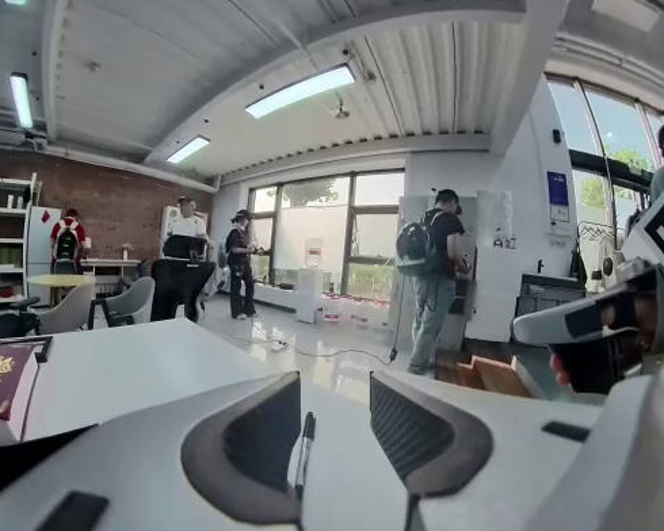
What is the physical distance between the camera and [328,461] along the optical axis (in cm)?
17.8

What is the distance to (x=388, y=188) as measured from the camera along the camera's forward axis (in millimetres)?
3114

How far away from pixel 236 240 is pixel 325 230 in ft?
4.989

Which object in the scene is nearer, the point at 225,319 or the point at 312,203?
the point at 225,319

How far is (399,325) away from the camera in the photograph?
2.214 m

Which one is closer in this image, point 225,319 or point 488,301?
point 488,301

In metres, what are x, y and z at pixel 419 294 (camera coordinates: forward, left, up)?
(1.638, -0.741, -0.245)

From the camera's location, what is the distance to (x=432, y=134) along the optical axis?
2.405 meters

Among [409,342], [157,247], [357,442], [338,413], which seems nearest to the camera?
[357,442]

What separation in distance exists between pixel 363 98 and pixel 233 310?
325.7cm

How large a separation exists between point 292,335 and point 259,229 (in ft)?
8.800

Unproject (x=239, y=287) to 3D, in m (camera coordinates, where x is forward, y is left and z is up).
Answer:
(2.850, 1.369, -0.325)

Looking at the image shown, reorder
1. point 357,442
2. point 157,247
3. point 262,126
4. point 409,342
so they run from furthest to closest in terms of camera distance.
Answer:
point 157,247 > point 262,126 > point 409,342 > point 357,442

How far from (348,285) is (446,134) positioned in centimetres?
270.4

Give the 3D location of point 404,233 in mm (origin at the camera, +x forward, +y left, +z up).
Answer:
(1613, -594, 264)

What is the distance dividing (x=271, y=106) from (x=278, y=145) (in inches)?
58.04

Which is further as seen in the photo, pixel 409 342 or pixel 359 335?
pixel 359 335

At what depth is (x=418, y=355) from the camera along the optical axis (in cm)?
158.0

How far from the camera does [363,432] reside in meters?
0.225

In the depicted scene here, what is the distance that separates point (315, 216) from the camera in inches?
145.53

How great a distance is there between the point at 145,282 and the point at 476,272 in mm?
2849

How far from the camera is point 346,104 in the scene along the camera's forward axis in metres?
2.098

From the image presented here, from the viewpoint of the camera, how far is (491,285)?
1.807m
